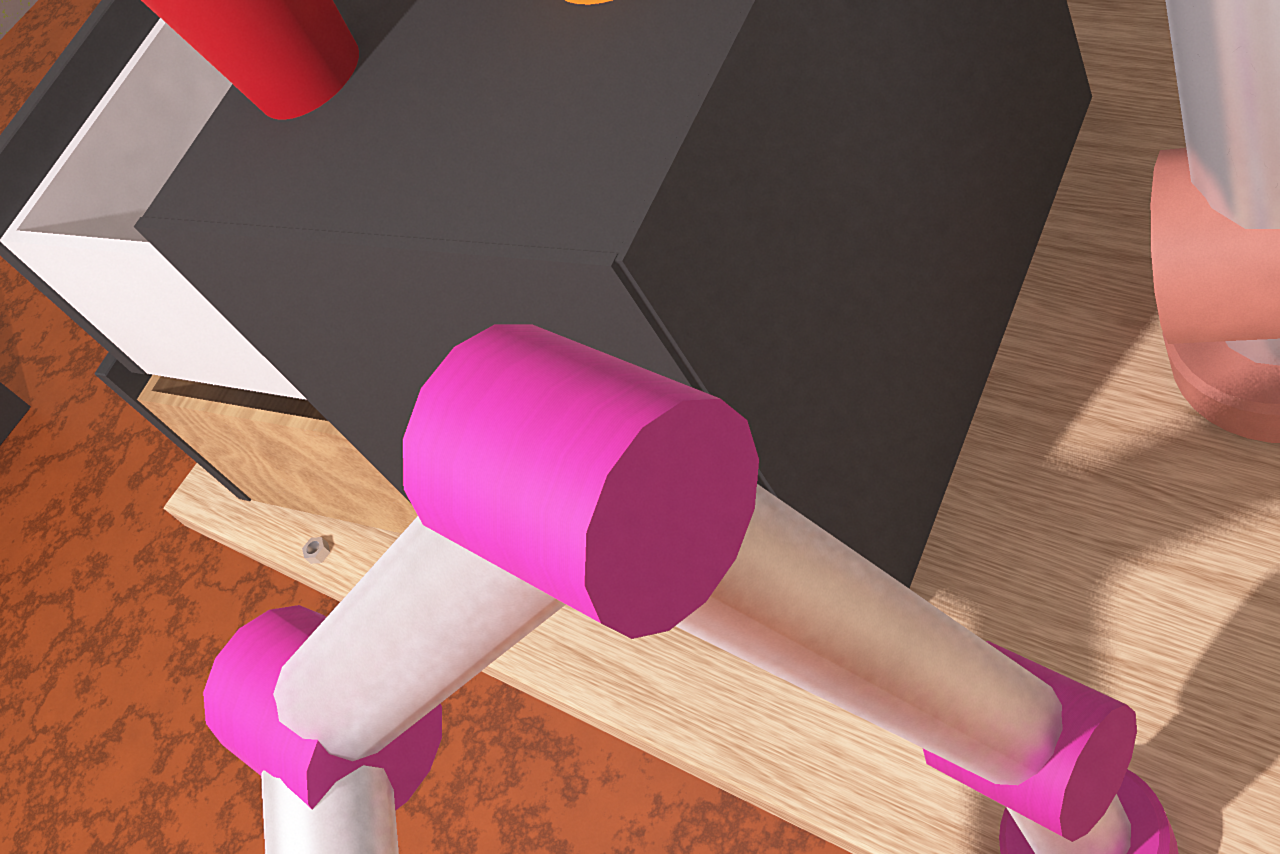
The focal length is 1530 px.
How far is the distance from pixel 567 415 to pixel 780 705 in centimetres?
53.4

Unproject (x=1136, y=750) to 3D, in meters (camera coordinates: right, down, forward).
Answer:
(0.243, 0.158, 0.749)

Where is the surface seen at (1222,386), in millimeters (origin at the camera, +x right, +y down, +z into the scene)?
(305, -21, 802)

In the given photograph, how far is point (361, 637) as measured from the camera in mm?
445

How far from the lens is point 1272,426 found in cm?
79.4

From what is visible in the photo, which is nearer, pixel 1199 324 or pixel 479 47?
pixel 479 47

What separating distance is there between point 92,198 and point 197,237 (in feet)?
0.720

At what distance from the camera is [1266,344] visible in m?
0.785

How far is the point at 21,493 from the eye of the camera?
259.3cm

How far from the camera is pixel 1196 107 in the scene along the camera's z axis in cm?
71.0

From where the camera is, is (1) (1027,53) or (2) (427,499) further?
(1) (1027,53)

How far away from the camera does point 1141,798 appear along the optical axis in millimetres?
700

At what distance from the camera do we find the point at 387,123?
699 millimetres

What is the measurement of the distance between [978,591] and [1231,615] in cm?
13.0

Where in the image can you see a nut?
(313, 547)

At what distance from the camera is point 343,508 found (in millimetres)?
1034

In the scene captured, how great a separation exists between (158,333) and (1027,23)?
0.535m

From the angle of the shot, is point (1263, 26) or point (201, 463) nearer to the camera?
point (1263, 26)
